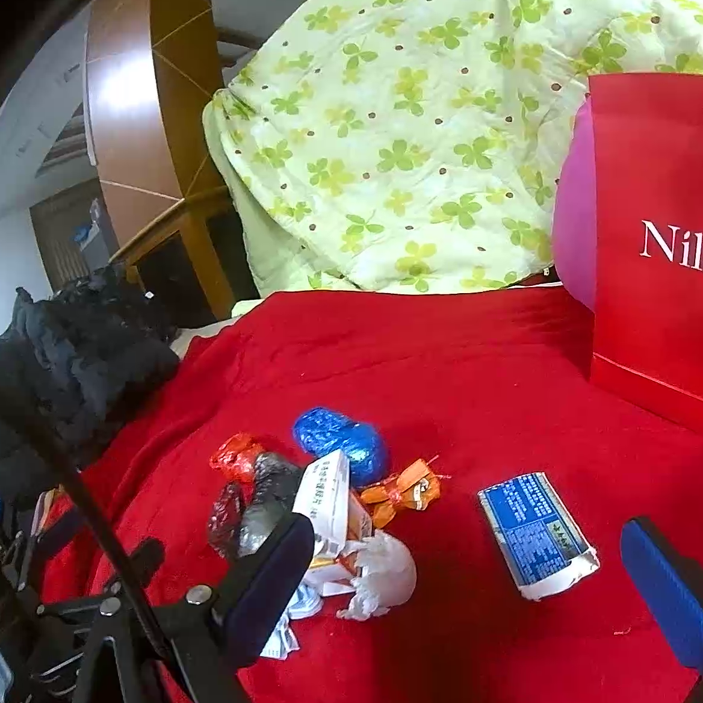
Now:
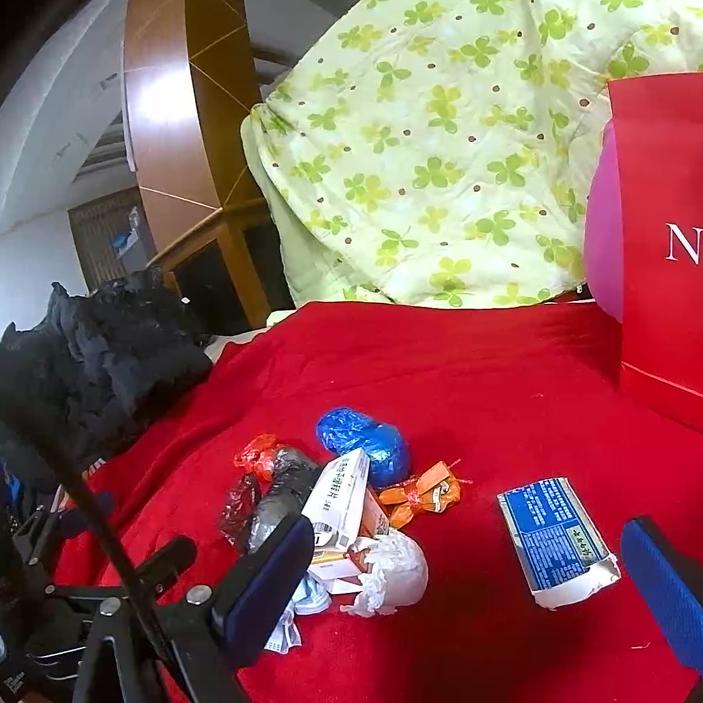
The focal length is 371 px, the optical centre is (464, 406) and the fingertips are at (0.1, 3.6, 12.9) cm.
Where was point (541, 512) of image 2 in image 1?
[521, 508]
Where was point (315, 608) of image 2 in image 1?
[308, 611]
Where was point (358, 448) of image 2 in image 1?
[337, 450]
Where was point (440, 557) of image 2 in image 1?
[426, 555]
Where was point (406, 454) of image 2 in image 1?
[384, 452]
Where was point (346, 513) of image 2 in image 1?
[332, 518]
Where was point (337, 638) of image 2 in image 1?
[332, 641]
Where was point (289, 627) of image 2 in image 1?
[285, 632]
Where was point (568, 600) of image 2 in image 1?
[551, 591]
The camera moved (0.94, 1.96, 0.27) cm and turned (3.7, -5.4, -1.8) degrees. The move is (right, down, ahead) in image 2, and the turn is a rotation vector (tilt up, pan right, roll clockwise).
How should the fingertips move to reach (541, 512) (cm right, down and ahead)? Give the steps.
Same point in image 1: (521, 508)
Lens distortion: small
Without the rotation = (521, 508) rotated by (-3.7, 5.4, 1.8) degrees = (555, 539)
Disparity in y = 539 − 512 = 27 px
Pixels from centre = 539 − 406 = 133 px
Depth = (focal length × move down − pixels from centre × move ahead) ÷ disparity = (371 × 1.96 − 133 × 0.27) ÷ 27 = (727.16 − 35.91) ÷ 27 = 691.25 ÷ 27 = 25.6 cm
Right of the camera ≈ 5.5 cm
Down from the camera ≈ 7.7 cm
From the fingertips = (right, down, depth) − fingertips = (5.5, 7.7, 25.6) − (0.1, 3.6, 12.9) = (5.4, 4.1, 12.7) cm
Between the fingers? no
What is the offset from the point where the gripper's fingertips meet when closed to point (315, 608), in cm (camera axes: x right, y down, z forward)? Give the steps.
Same point in image 1: (308, 611)
Lens distortion: too large to triangulate
Estimated depth ≈ 24.3 cm
Right of the camera ≈ -11.8 cm
Down from the camera ≈ 15.9 cm
From the fingertips = (right, down, depth) − fingertips = (-11.8, 15.9, 24.3) − (0.1, 3.6, 12.9) = (-11.9, 12.3, 11.4) cm
Between the fingers? no
